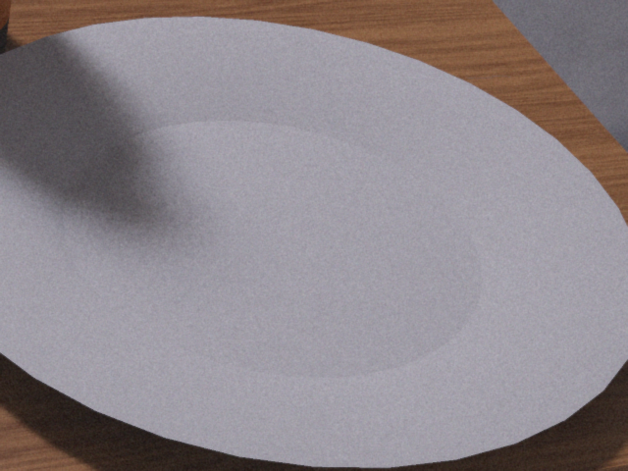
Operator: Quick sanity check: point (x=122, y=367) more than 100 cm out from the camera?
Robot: No.
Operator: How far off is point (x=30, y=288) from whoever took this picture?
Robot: 57.8 cm.
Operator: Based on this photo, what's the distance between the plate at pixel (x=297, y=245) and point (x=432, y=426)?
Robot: 9.6 cm.
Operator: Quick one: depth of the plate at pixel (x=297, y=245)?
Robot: 63.0 cm.
